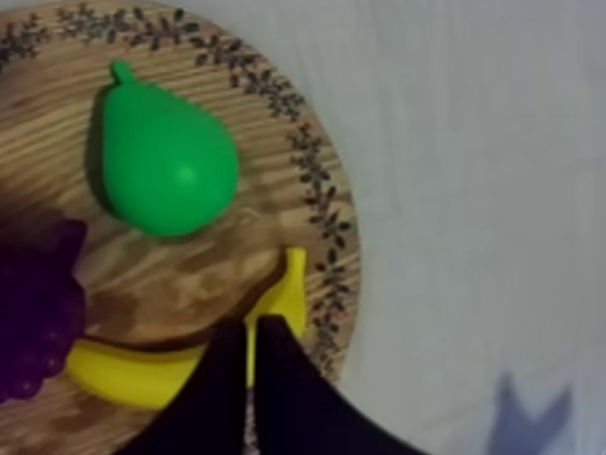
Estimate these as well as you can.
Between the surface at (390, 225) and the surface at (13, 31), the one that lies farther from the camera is the surface at (390, 225).
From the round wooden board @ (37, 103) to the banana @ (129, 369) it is 6 inches.
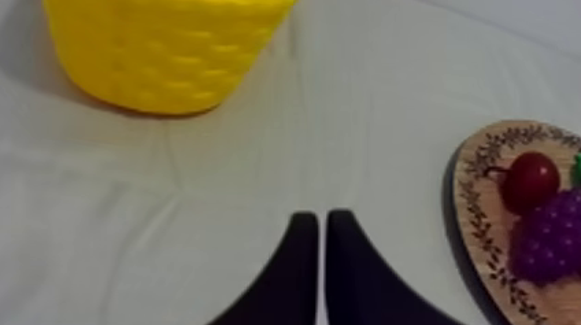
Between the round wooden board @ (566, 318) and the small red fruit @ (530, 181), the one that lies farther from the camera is the small red fruit.
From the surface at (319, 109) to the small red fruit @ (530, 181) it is 8 inches.
